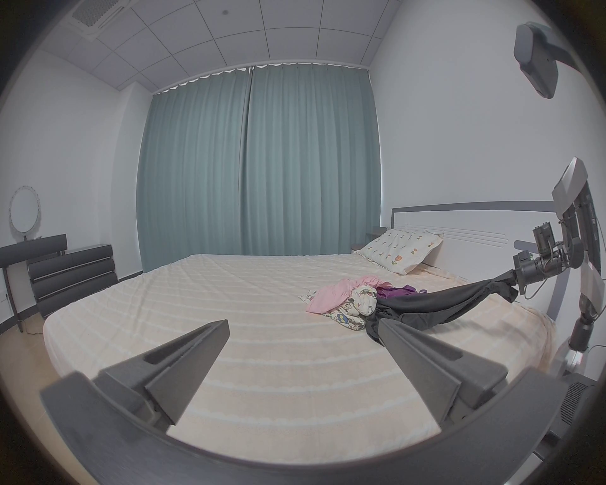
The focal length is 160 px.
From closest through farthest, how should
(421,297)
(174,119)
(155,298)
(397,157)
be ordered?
(421,297), (155,298), (397,157), (174,119)

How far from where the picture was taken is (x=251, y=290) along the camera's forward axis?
753mm

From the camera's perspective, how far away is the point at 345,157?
173.2cm

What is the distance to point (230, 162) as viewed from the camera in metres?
1.706

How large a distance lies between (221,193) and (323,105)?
163.0 centimetres

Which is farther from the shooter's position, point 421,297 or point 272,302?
point 272,302

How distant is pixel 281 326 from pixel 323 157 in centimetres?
177.1

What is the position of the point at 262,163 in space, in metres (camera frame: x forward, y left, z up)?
(1.717, 0.457, 0.899)

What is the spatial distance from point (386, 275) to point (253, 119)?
2.126 meters

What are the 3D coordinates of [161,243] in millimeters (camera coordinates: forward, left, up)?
(1833, 1946, -16)

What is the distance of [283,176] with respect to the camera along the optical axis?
68.75 inches

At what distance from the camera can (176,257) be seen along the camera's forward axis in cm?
186.6

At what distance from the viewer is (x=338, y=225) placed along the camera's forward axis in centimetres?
184.7

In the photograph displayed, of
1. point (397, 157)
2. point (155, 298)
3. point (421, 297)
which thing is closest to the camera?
point (421, 297)

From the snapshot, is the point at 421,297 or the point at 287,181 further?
the point at 287,181

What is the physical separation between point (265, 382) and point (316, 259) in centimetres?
115.1

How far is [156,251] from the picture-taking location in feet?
6.066

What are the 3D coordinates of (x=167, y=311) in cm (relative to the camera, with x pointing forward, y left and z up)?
(49.9, 53.0, -27.0)

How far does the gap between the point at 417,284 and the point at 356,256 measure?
681 mm

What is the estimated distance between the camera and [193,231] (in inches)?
71.70

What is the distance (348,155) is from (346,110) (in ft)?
2.043

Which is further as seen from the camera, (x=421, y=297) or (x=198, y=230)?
(x=198, y=230)

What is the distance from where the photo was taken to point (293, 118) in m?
1.652
